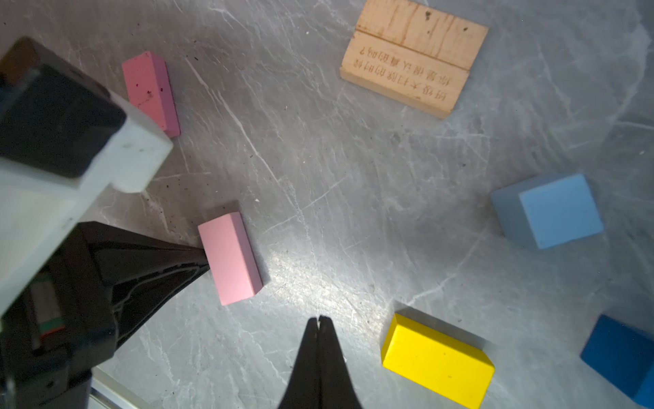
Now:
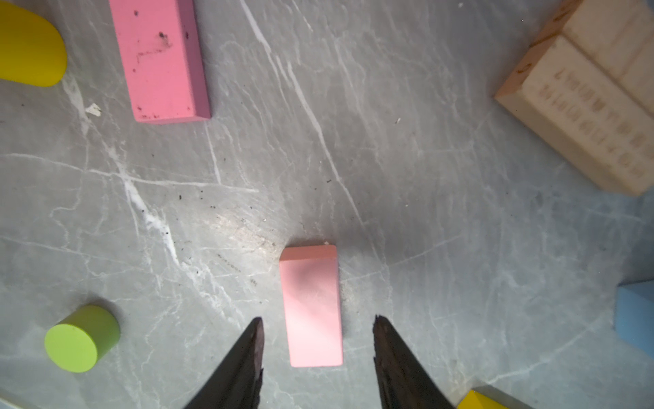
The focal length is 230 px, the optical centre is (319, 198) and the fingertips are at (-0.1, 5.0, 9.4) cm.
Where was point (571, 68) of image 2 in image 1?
[369, 45]
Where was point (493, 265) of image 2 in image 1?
[378, 195]
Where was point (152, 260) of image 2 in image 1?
[153, 233]
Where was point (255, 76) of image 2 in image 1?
[202, 103]
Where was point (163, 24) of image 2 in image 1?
[149, 86]
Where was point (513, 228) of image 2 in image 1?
[384, 163]
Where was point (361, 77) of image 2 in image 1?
[259, 88]
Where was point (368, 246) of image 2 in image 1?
[284, 197]
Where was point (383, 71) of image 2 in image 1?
[271, 81]
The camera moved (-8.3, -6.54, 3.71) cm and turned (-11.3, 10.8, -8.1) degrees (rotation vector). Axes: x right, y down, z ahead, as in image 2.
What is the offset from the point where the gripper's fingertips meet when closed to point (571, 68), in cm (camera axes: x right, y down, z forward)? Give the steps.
Match in image 1: (369, 45)
Lens distortion: small
Without the rotation = (369, 45) rotated by (11.3, -10.8, 8.1) degrees = (357, -17)
Disparity in x = 357 - 571 = -214 px
Pixels from centre = 357 - 319 = 38 px
Depth = (focal length * move right - pixels from centre * move ahead) / disparity = (230 * (-8.3) - 38 * 3.71) / (-214) = (-1909 - 140.98) / (-214) = -2049.98 / (-214) = 9.6 cm
Right of the camera ≈ 10.6 cm
Down from the camera ≈ -5.1 cm
From the fingertips = (right, down, depth) - fingertips = (10.6, -5.1, 9.6) - (-0.1, 5.0, 9.4) = (10.7, -10.1, 0.2) cm
Between the fingers? no
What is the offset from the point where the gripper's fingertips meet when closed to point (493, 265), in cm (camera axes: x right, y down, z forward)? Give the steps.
Match in image 1: (378, 195)
Lens distortion: small
Without the rotation = (378, 195) rotated by (11.3, -10.8, 8.1) degrees = (337, 155)
Disparity in x = 337 - 493 = -156 px
Pixels from centre = 337 - 319 = 18 px
Depth = (focal length * move right - pixels from centre * move ahead) / disparity = (230 * (-8.3) - 18 * 3.71) / (-156) = (-1909 - 66.78) / (-156) = -1975.78 / (-156) = 12.7 cm
Right of the camera ≈ 9.6 cm
Down from the camera ≈ 3.5 cm
From the fingertips = (right, down, depth) - fingertips = (9.6, 3.5, 12.7) - (-0.1, 5.0, 9.4) = (9.7, -1.5, 3.3) cm
Between the fingers? no
